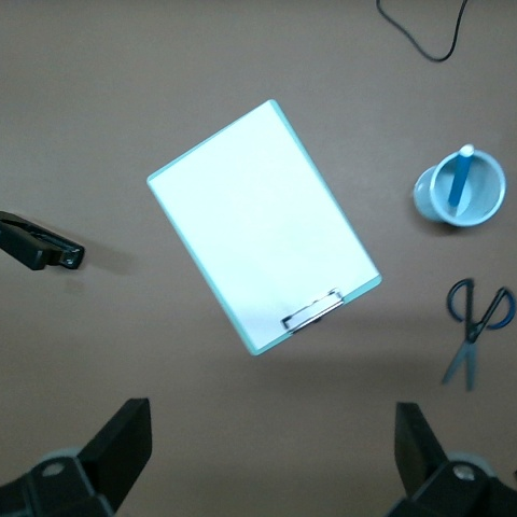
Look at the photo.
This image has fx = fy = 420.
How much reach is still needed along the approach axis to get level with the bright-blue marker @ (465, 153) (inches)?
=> 13.1 inches.
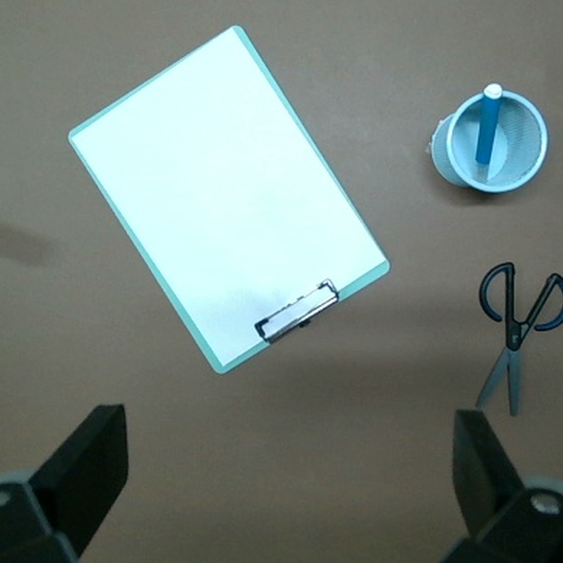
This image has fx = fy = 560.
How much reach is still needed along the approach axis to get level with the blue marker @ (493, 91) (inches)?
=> 12.8 inches.
